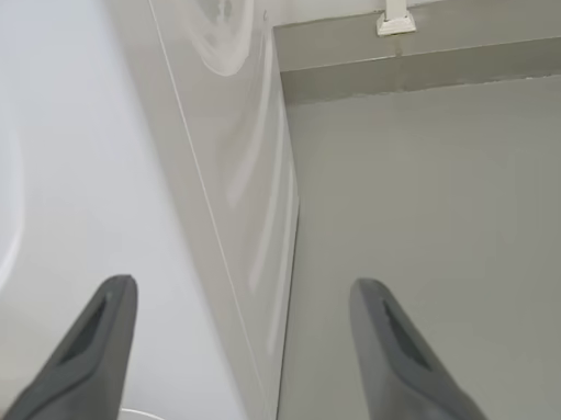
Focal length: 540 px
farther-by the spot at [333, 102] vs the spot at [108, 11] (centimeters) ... 72.4
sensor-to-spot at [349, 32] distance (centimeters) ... 97.3
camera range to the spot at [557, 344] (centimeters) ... 50.8
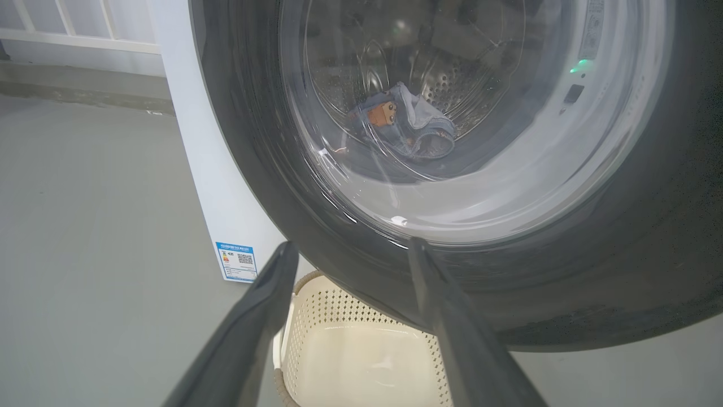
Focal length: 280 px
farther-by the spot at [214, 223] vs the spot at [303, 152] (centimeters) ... 9.5
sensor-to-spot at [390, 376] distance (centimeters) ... 46.8
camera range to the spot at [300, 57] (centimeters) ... 30.6
